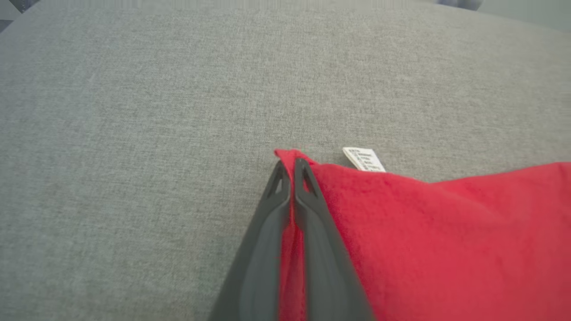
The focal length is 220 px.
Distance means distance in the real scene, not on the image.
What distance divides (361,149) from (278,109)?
55 millimetres

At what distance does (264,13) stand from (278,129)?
0.110 metres

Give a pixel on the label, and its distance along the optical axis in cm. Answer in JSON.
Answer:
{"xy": [364, 159], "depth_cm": 12.1}

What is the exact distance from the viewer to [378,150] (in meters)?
0.128

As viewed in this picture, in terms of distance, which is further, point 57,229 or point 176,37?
point 176,37

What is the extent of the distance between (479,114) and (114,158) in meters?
0.231

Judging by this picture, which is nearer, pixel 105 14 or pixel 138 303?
pixel 138 303

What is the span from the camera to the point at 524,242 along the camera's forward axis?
0.112m

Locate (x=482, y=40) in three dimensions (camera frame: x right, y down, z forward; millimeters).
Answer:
(171, -99, 181)

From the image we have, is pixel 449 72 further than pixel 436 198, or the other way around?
pixel 449 72

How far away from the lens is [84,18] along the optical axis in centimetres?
16.7

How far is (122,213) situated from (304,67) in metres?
0.140

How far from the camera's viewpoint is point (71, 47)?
0.153 m

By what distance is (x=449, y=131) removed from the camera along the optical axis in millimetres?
137

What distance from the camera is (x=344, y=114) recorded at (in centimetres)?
13.8

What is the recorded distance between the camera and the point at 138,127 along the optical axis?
0.127m

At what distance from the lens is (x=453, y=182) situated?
0.399 feet

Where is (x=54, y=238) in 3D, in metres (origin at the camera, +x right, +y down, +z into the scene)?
(-0.115, 0.042, 0.101)
